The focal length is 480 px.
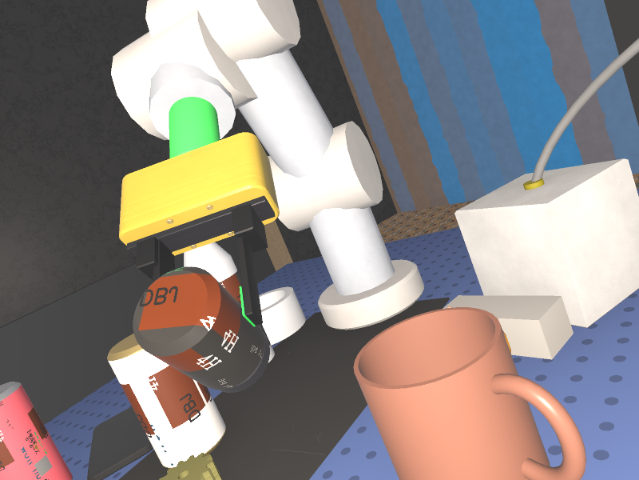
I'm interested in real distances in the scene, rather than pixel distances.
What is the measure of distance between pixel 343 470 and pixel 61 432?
0.494 meters

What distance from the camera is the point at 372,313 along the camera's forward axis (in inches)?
22.40

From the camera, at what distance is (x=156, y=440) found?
42.8 cm

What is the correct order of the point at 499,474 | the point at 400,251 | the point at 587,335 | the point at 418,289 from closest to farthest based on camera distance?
1. the point at 499,474
2. the point at 587,335
3. the point at 418,289
4. the point at 400,251

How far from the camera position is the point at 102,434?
571 millimetres

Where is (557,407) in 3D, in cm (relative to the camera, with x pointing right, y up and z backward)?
(10.9, -7.7, -21.9)

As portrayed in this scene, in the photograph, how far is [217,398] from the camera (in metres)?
0.549

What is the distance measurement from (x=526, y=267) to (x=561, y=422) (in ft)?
0.747

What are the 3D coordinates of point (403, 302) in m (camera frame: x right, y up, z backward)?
(0.102, -0.075, -0.575)

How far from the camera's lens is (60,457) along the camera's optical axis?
1.618 feet

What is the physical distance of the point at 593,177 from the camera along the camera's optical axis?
39.9cm

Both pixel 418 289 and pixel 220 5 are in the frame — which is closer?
pixel 220 5

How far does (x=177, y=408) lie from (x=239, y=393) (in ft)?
0.411

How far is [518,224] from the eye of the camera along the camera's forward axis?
411 millimetres

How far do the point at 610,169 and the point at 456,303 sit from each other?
0.176 meters

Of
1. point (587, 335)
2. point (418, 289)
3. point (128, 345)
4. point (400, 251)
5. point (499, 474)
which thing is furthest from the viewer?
point (400, 251)

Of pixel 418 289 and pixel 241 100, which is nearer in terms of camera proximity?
pixel 241 100

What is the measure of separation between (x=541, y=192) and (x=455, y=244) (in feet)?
1.154

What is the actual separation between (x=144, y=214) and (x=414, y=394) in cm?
25.0

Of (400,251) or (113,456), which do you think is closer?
(113,456)

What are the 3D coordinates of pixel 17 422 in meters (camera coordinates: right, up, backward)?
(-0.291, -0.175, -0.459)

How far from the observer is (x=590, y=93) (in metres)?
0.408

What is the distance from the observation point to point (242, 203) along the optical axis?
1.222 feet
